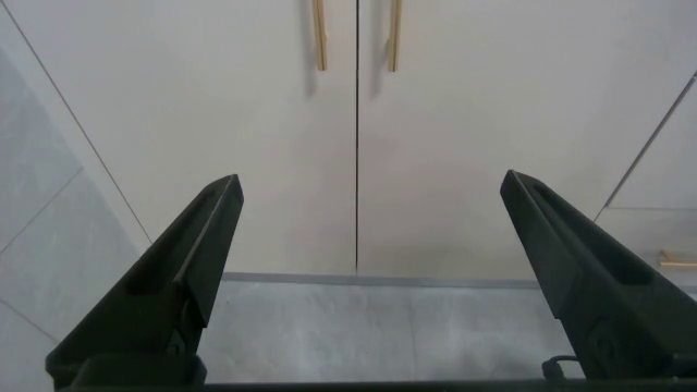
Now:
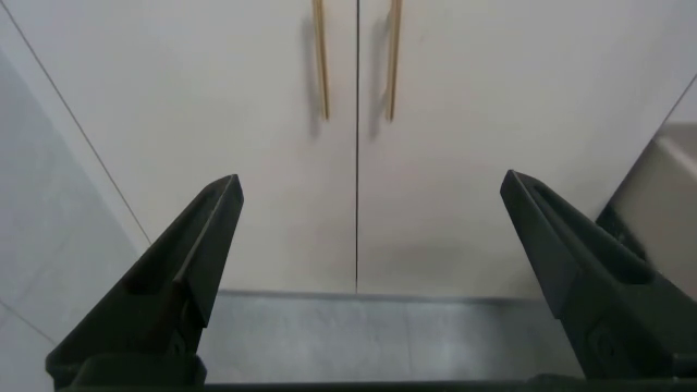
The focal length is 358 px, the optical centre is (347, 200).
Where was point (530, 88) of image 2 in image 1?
[548, 35]
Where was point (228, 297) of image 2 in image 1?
[226, 281]
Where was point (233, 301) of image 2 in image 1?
[231, 284]
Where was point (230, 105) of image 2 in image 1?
[221, 59]
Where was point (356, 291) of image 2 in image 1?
[356, 273]
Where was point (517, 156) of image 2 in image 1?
[531, 115]
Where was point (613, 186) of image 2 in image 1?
[634, 152]
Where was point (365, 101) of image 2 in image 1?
[367, 52]
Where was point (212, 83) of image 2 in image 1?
[202, 34]
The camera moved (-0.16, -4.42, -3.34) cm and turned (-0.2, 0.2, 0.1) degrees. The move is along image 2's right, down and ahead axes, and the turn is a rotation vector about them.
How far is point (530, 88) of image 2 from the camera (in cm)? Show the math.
In image 1: (548, 35)
Lens distortion: small
Without the rotation = (548, 35) rotated by (0.2, -0.2, -0.1) degrees = (546, 33)
Parallax in y = 33 - 88 = -55 px
Pixels from centre = 33 - 200 = -167 px
Depth = (focal length * move down - pixels from centre * move ahead) / parallax = (358 * (-4.42) - (-167) * (-3.34)) / (-55) = (-1582.36 - 557.78) / (-55) = -2140.14 / (-55) = 38.9 cm
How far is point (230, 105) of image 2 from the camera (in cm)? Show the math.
In image 1: (221, 59)
Lens distortion: small
Without the rotation = (221, 59) rotated by (0.2, -0.2, -0.1) degrees = (219, 58)
Parallax in y = 58 - 105 = -47 px
Pixels from centre = 58 - 200 = -142 px
Depth = (focal length * move down - pixels from centre * move ahead) / parallax = (358 * (-4.42) - (-142) * (-3.34)) / (-47) = (-1582.36 - 474.28) / (-47) = -2056.64 / (-47) = 43.8 cm
